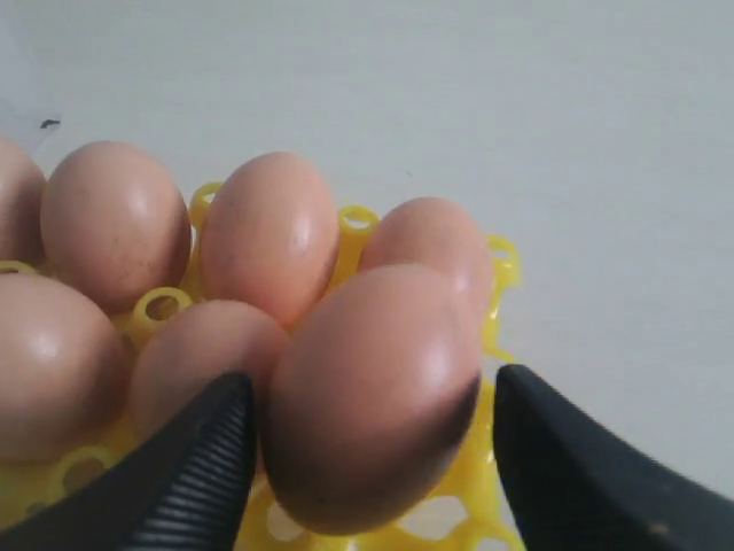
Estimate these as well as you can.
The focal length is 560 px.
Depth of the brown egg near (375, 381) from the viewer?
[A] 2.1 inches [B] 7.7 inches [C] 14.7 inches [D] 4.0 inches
[D] 4.0 inches

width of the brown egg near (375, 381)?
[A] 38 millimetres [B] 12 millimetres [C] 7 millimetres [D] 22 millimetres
[A] 38 millimetres

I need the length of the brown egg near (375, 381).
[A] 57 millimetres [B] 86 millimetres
[A] 57 millimetres

